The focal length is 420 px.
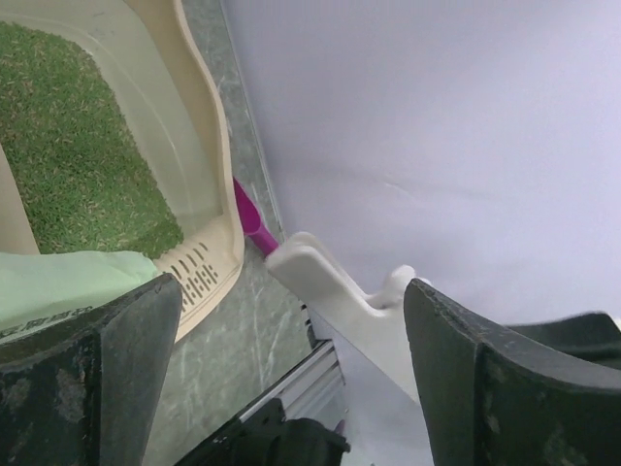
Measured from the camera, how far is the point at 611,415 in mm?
49

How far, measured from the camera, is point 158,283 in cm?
13.2

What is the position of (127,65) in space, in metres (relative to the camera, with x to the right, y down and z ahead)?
(-0.214, -0.196, 0.487)

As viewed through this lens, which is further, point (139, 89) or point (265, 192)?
point (265, 192)

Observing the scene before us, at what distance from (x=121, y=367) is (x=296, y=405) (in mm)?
609

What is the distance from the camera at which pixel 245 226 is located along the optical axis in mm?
595

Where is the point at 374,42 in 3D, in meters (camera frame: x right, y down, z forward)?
(0.099, -0.298, 0.653)

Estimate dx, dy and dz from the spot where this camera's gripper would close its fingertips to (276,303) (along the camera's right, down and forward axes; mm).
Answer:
(-49, 96, 531)

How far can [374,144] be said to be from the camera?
0.682 metres

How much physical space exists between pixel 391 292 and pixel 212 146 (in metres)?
0.348

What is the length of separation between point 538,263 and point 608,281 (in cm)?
8.6

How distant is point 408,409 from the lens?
2.443ft

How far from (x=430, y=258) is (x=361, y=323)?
20.54 inches

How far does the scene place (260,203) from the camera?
69.9cm

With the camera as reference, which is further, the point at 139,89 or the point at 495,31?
the point at 495,31

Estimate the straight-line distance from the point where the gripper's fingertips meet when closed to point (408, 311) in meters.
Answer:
0.041

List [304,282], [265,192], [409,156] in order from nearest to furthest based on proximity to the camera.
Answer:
[304,282], [409,156], [265,192]

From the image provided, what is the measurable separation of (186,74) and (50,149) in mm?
157

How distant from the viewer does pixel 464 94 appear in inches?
23.72

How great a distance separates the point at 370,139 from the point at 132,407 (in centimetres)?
62.5

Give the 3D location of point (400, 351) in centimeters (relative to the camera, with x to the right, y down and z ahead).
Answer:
(4.0, 5.3, 18.6)

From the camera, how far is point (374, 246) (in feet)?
2.347

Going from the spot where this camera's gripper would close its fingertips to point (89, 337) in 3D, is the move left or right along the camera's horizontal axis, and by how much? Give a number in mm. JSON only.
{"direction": "left", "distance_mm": 41}

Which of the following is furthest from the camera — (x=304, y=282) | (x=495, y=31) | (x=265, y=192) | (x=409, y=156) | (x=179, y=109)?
(x=265, y=192)

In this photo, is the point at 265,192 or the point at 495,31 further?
the point at 265,192

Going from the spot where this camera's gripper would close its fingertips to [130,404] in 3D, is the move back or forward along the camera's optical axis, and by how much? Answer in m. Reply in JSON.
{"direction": "back", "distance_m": 0.040}

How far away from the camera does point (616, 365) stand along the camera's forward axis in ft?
0.693
